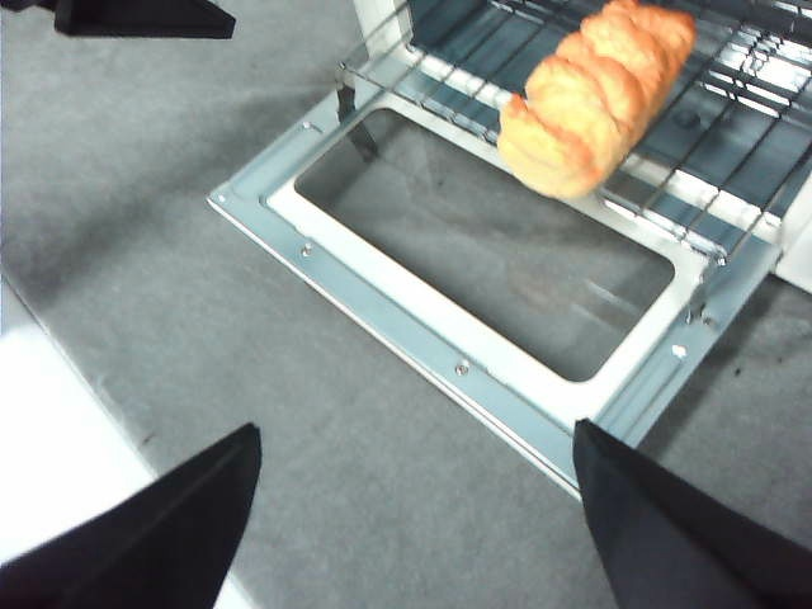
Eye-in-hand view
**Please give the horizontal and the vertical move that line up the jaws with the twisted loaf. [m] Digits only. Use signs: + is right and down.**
(0.079, -0.069)

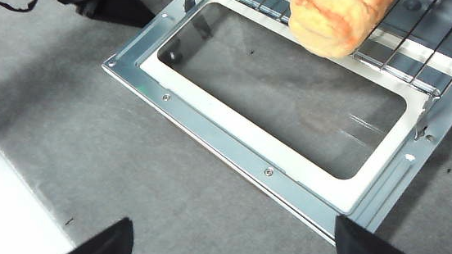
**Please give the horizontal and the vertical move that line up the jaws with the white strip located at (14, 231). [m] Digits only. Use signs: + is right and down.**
(-0.204, 0.133)

